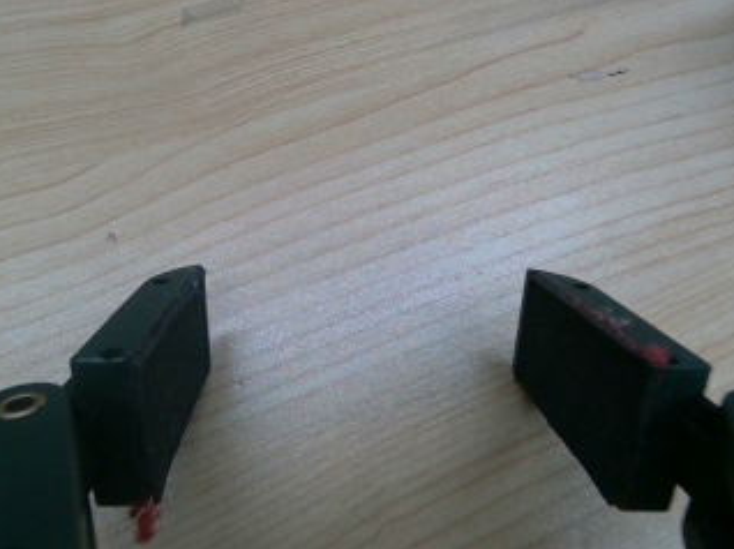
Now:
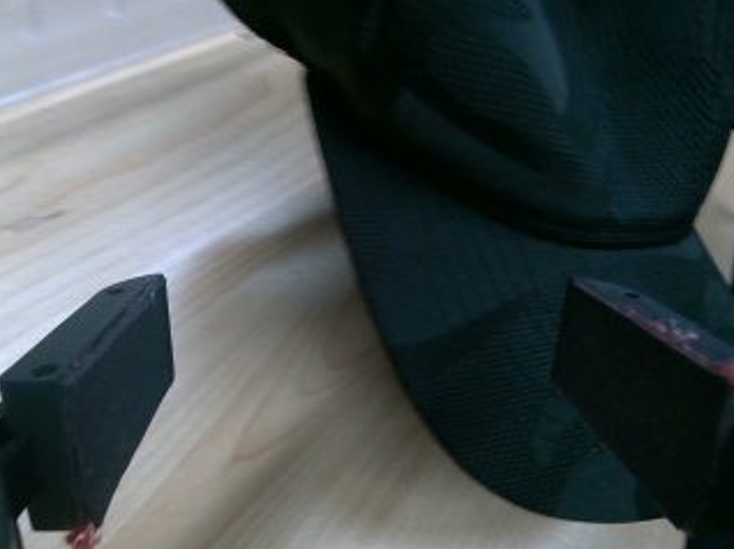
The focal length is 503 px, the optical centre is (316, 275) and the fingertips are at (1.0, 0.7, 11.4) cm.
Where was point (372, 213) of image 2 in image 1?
out of view
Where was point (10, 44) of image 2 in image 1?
out of view
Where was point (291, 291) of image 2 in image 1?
out of view
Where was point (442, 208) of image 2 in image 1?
out of view
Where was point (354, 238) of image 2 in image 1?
out of view
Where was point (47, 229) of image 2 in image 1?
[610, 84]
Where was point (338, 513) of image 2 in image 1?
out of view
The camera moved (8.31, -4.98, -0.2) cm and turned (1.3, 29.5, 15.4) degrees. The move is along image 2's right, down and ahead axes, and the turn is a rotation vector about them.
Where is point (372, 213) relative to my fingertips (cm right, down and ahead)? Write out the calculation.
Match in image 1: out of view, so can't triangulate
Depth by eye ≈ 15.5 cm
Right of the camera = (x − centre x) × depth / focal length = (372 − 316) × 15.5 / 503 = 1.7 cm
Down from the camera = (y − centre y) × depth / focal length = (213 − 275) × 15.5 / 503 = -1.9 cm
Offset = (right, down, depth) − fingertips = (1.7, -1.9, 15.5) − (1.0, 0.7, 11.4) = (0.7, -2.6, 4.1) cm
Between the fingers? no
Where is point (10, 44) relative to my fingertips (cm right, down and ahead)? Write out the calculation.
Match in image 1: out of view, so can't triangulate
Depth by eye ≈ 18.7 cm
Right of the camera ≈ -11.5 cm
Down from the camera ≈ -8.7 cm
Offset = (right, down, depth) − fingertips = (-11.5, -8.7, 18.7) − (1.0, 0.7, 11.4) = (-12.5, -9.4, 7.3) cm
Between the fingers? no
